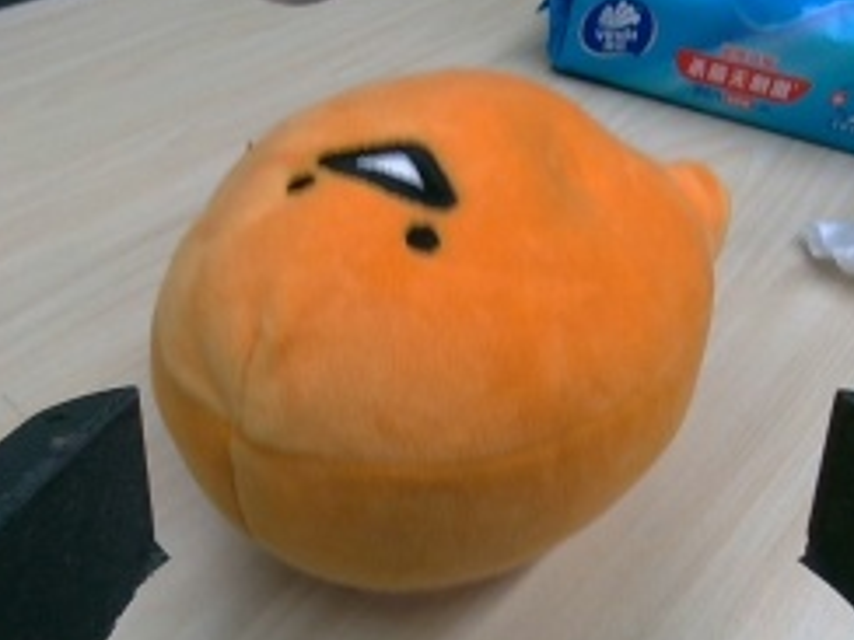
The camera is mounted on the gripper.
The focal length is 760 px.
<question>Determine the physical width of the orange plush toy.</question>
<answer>approximately 10.2 centimetres</answer>
